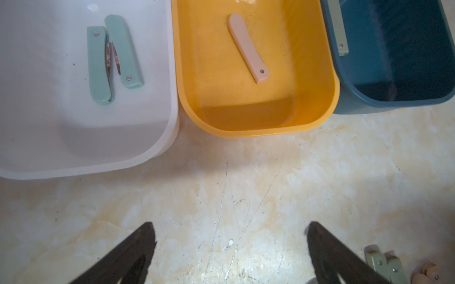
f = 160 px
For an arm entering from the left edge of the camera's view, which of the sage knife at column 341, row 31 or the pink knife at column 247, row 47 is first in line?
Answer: The pink knife.
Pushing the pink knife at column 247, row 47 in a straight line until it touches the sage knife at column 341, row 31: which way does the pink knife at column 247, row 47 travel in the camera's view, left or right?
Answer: Right.
